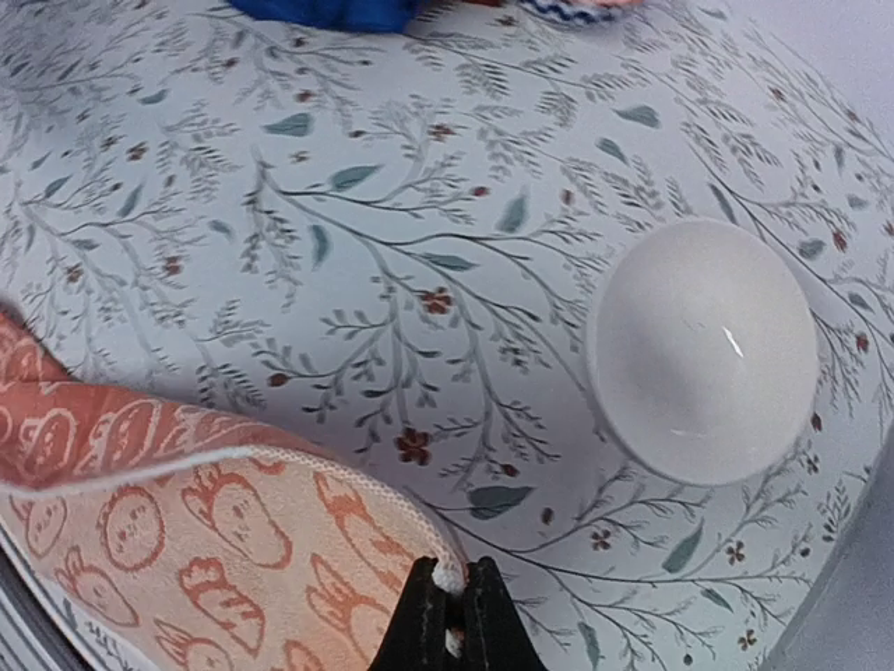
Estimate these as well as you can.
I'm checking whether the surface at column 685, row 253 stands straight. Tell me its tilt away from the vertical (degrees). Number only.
35

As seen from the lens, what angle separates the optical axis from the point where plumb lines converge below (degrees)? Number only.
11

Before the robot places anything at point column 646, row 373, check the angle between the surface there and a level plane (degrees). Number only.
18

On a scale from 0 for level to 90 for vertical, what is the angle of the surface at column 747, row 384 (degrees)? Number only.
64

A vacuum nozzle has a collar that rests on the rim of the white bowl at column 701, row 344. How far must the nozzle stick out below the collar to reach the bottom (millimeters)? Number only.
52

